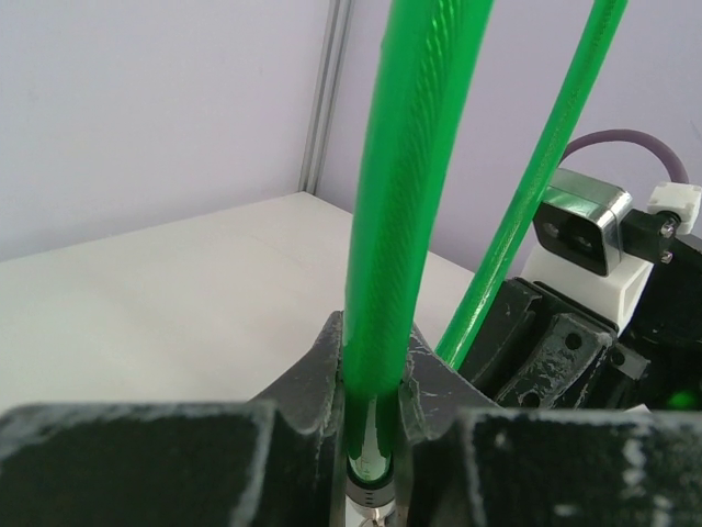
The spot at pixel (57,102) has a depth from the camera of 53.3 centimeters.
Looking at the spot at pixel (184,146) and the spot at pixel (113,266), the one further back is the spot at pixel (184,146).
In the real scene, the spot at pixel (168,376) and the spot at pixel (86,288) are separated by 16.8 centimeters, point to point.
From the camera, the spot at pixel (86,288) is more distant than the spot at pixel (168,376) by 8.8 centimeters.
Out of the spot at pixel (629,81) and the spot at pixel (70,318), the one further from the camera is the spot at pixel (629,81).
